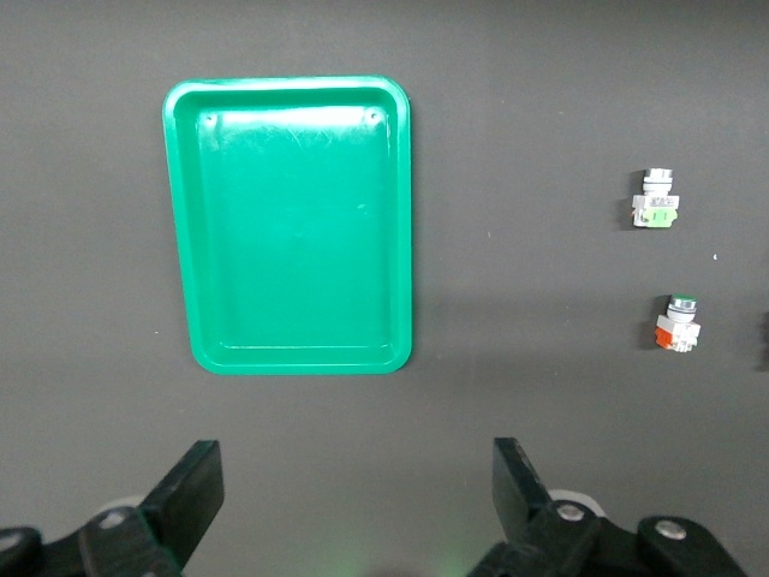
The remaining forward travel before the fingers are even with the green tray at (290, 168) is 0.386 m.
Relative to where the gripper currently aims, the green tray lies 0.103 m to the left and 0.172 m up.
